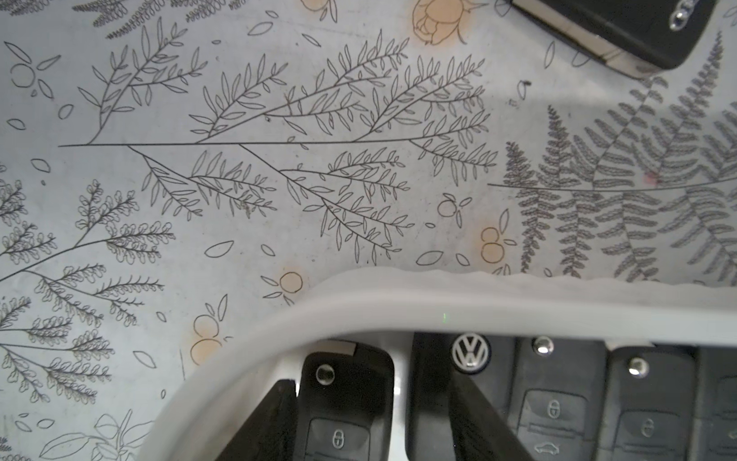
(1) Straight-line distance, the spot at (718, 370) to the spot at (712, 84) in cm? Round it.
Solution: Approximately 10 centimetres.
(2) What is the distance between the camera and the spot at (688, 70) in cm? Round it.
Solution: Maybe 11 centimetres.
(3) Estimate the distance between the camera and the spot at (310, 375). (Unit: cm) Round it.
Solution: Roughly 10 centimetres.
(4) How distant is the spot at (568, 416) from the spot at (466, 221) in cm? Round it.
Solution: Looks like 7 centimetres.
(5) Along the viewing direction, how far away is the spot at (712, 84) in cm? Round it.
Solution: The spot at (712, 84) sits about 11 centimetres away.
